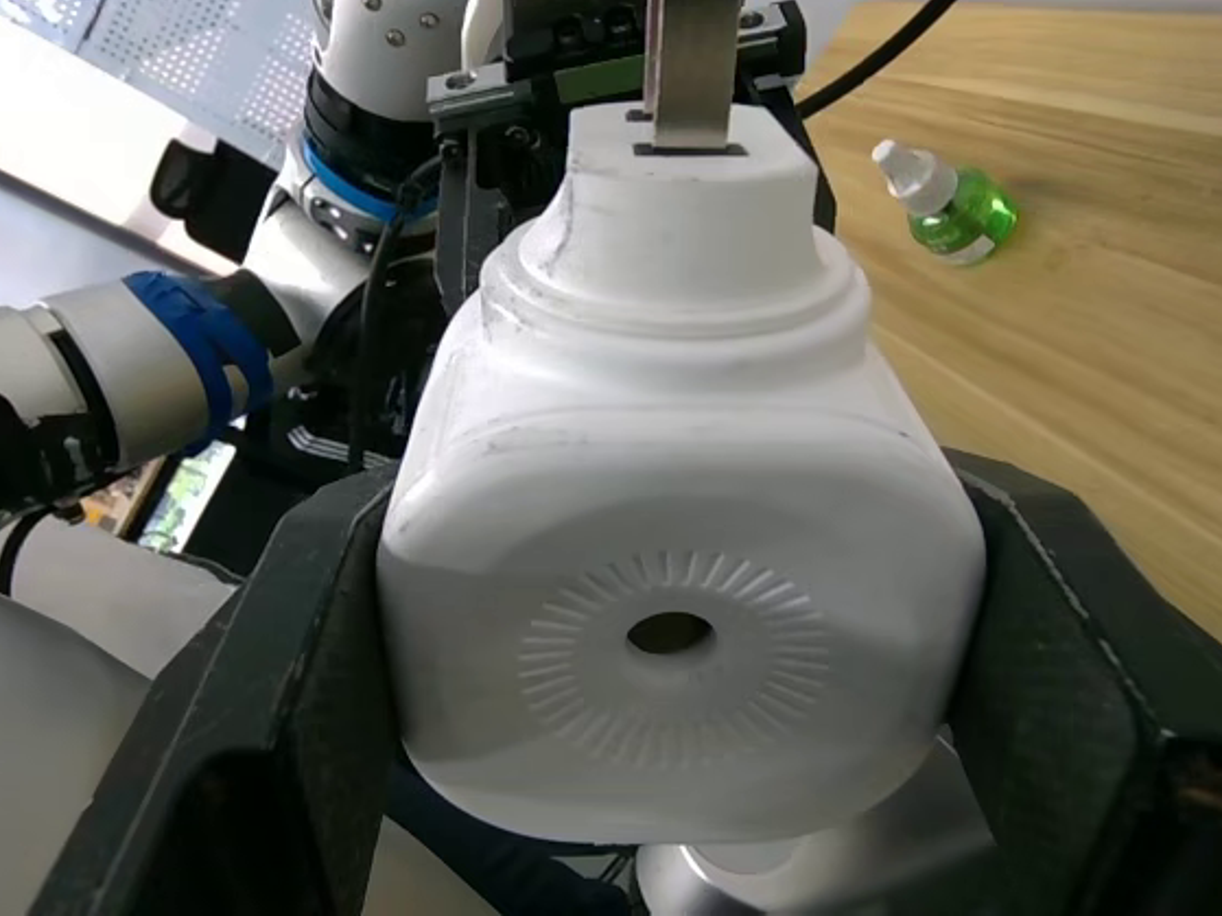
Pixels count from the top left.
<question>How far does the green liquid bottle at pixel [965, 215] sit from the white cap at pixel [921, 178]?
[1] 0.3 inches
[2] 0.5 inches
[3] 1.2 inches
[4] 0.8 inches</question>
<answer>3</answer>
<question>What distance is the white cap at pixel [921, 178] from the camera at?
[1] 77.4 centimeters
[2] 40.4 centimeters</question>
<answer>2</answer>
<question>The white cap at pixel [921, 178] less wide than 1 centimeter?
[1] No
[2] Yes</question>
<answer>1</answer>
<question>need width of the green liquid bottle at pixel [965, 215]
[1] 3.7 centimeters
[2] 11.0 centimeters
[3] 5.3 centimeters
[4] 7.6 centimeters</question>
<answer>1</answer>
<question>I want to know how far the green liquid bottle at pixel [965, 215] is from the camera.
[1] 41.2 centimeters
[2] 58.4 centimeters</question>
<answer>1</answer>
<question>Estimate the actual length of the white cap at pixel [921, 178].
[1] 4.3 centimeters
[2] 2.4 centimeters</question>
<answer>1</answer>
